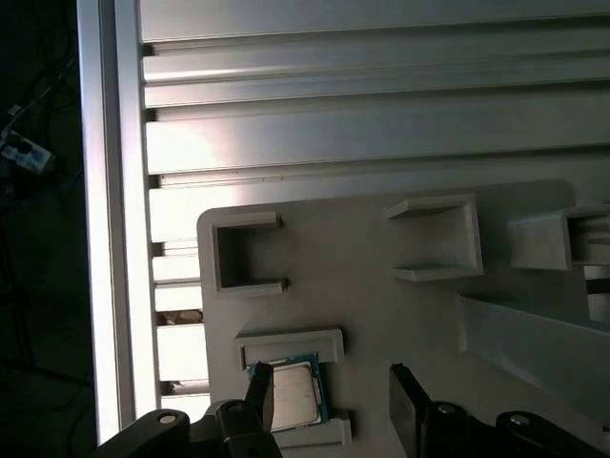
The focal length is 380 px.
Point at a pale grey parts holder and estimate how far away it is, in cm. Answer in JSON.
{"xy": [448, 218], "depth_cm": 19.3}
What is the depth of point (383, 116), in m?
0.221
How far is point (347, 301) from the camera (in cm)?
20.8
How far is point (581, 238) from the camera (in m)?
0.191
